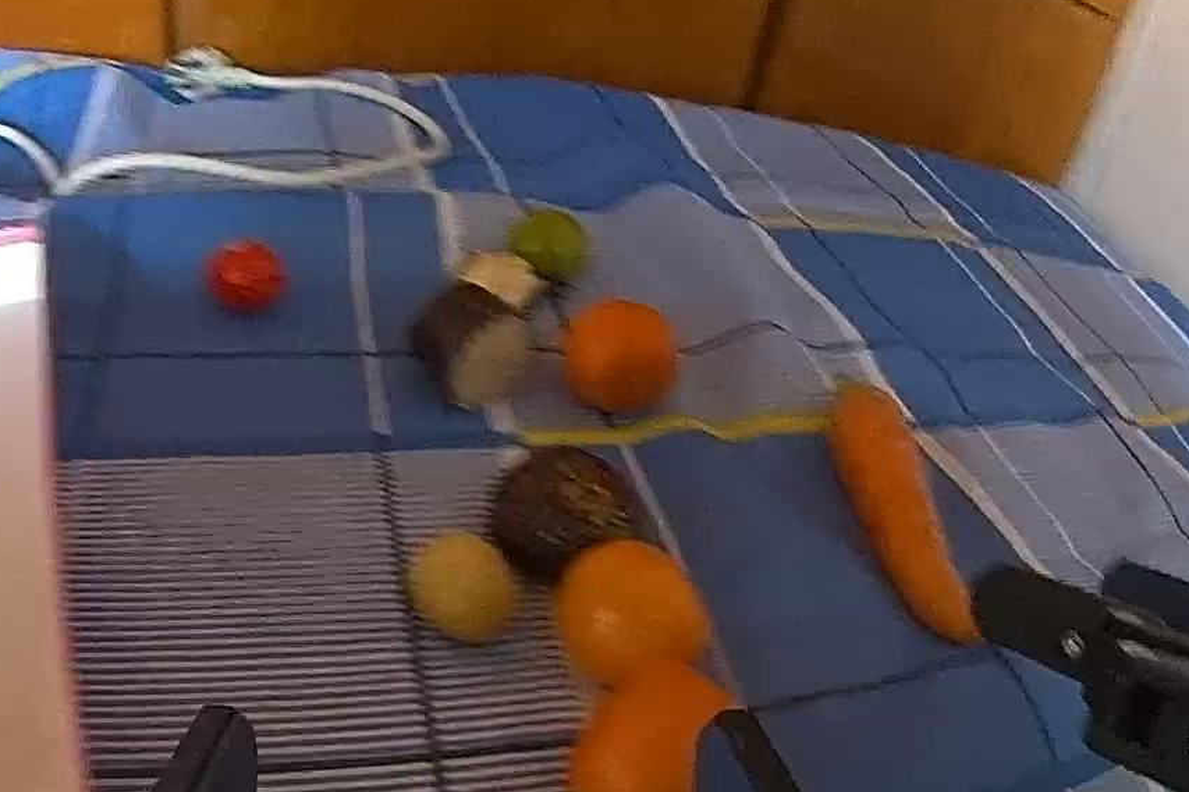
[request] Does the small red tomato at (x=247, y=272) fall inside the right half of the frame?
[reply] no
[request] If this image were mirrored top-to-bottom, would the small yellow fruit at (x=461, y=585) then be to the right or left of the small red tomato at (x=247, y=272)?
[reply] right
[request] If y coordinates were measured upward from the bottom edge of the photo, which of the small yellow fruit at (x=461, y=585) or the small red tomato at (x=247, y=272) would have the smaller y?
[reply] the small yellow fruit
